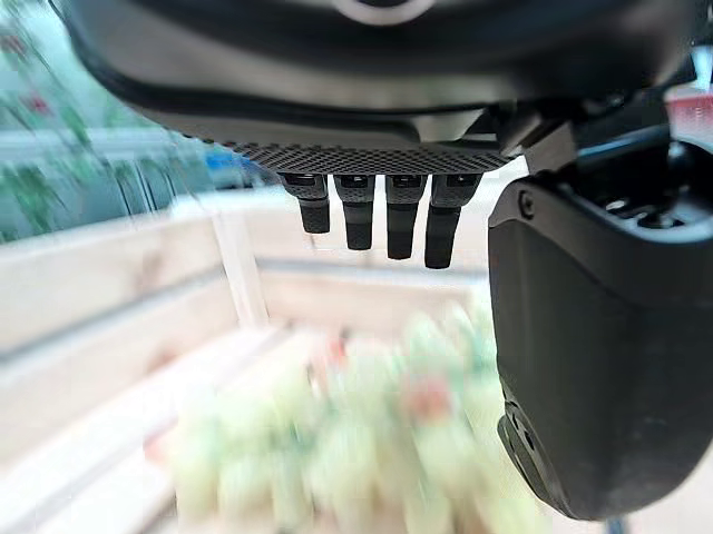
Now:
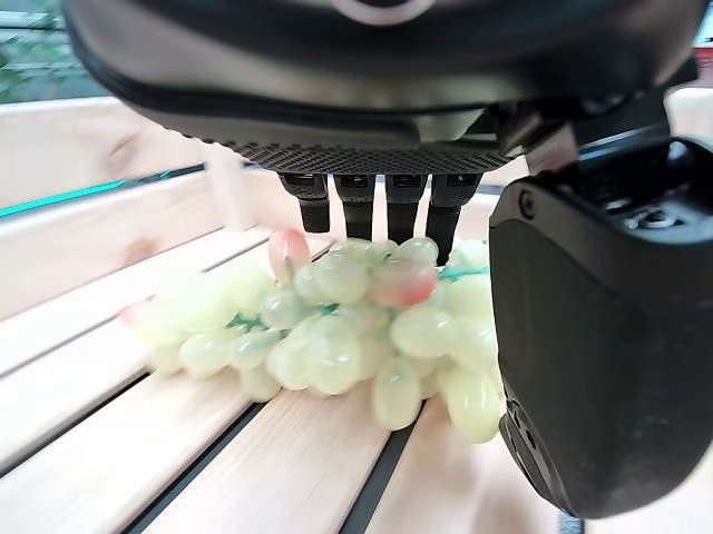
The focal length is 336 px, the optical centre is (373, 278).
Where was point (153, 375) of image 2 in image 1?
[181, 505]
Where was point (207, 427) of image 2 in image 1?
out of view
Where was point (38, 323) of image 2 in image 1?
[64, 449]
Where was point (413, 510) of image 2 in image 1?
out of view
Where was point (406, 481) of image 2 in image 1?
out of view
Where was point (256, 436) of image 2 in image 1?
out of view
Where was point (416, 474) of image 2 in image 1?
out of view
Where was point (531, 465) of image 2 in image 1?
on the gripper
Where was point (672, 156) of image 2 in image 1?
on the gripper
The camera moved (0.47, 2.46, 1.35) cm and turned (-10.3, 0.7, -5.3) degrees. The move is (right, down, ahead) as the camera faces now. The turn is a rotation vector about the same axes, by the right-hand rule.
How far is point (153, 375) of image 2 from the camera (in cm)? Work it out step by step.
Match in image 1: (181, 505)
Lens distortion: small
Without the rotation = (181, 505) rotated by (10.3, -0.7, 5.3) degrees = (178, 411)
Parallax in y = 411 - 375 = 36 px
Pixels from centre = 411 - 278 = 133 px
Depth = (focal length · move down - pixels from centre · move ahead) / parallax = (336 · 2.46 - 133 · 1.35) / 36 = (826.56 - 179.55) / 36 = 647.01 / 36 = 18.0 cm
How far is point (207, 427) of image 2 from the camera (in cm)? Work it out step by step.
Match in image 1: out of view, so can't triangulate
Estimated depth ≈ 14.7 cm
